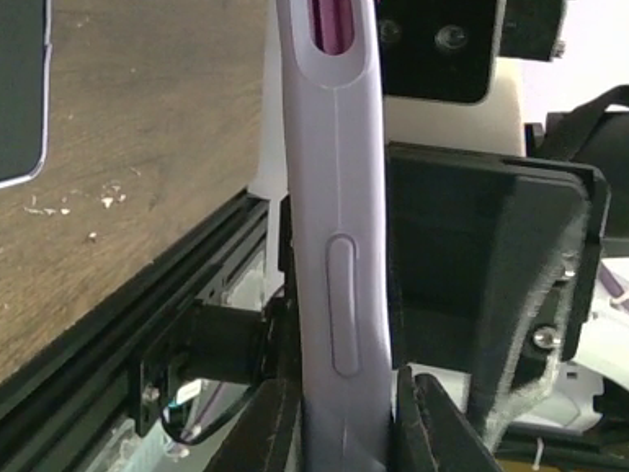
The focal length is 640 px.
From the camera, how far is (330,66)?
0.076 m

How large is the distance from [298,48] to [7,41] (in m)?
0.237

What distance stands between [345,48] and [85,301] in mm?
354

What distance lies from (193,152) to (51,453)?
260mm

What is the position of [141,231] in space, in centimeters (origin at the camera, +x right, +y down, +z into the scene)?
(-12.3, -0.4, 46.3)

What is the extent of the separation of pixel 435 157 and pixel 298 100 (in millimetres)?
109

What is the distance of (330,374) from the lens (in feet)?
0.278

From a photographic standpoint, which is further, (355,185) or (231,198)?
(231,198)

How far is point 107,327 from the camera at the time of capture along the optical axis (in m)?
0.437

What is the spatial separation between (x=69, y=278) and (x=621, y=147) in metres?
0.296

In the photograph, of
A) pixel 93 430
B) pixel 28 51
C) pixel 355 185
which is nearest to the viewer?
pixel 355 185

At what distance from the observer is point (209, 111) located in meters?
0.575

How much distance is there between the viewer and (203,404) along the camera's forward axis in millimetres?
606

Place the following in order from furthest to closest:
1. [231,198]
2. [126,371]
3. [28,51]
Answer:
[231,198], [126,371], [28,51]

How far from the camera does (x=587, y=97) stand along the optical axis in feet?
2.431

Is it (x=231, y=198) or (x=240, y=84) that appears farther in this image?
(x=231, y=198)

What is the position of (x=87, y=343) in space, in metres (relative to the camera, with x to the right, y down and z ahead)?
(-0.141, 0.066, 0.412)

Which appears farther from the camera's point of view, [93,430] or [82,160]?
[93,430]

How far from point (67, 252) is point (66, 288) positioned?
0.068 ft

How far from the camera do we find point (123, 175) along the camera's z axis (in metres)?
0.420

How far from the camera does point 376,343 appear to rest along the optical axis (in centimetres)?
8.4

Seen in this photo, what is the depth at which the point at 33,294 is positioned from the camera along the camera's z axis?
1.113 ft

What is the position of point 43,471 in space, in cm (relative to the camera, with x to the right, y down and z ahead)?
(-14.9, 12.9, 36.9)
